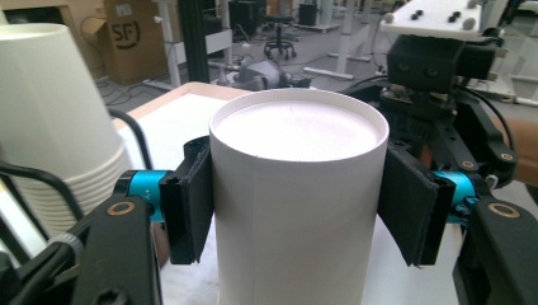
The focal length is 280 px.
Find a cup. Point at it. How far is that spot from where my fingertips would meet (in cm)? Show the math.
Where the fingertips would meet: pixel (292, 170), depth: about 11.4 cm
Cup: pixel (298, 205), depth: about 7.0 cm
Ahead = object depth - fingertip depth = 7.0 - 11.4 = -4.4 cm
Right of the fingertips: about -0.2 cm
Down from the fingertips: about 0.6 cm
Distance = sqrt(ahead^2 + right^2 + down^2) = sqrt((-4.4)^2 + (-0.2)^2 + 0.6^2) = 4.4 cm
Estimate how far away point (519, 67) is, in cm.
282.7
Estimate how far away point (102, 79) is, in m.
2.512
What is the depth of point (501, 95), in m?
2.428
